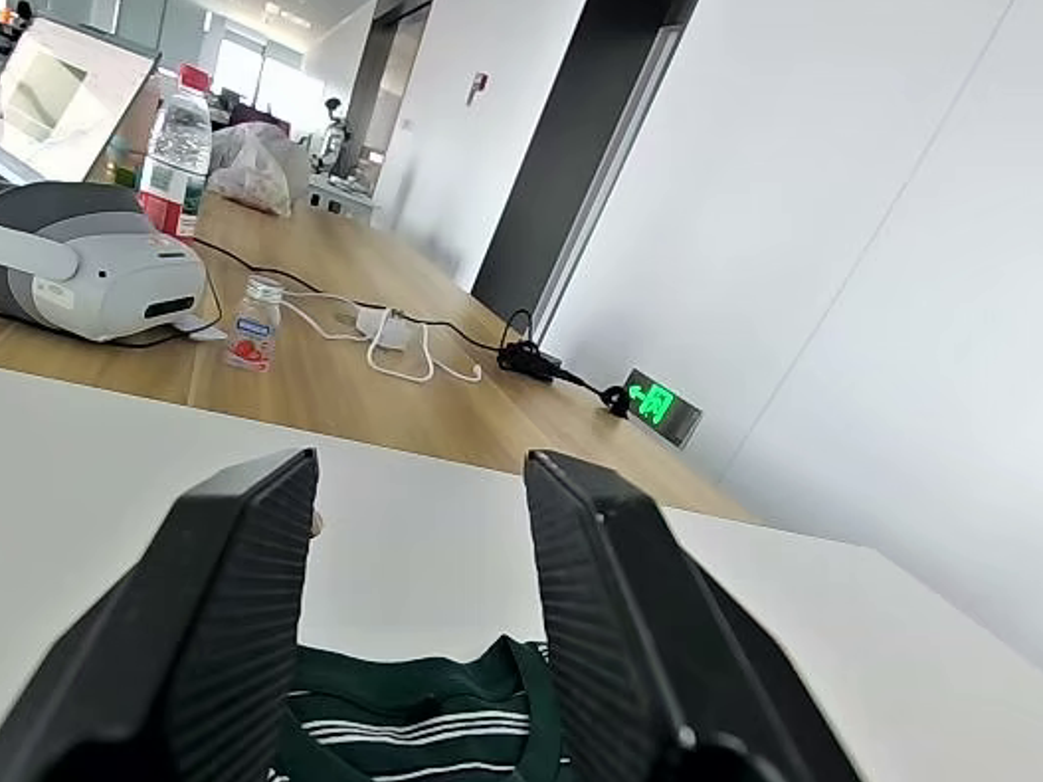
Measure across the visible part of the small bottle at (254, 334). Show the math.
Real size ≈ 7.7 cm
Opposite edges: (246, 368), (267, 281)
Apparent size = √((267 − 246)² + (368 − 281)²) = 89 px
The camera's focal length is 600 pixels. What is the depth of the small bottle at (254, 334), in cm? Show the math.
Distance from the camera = focal length × real size / apparent size = 600 × 7.7 / 89 = 51.9 cm
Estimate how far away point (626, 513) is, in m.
0.071
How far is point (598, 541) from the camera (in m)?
0.068
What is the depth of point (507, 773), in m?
0.242
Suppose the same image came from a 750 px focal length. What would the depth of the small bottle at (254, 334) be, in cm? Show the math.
Distance from the camera = focal length × real size / apparent size = 750 × 7.7 / 89 = 64.9 cm
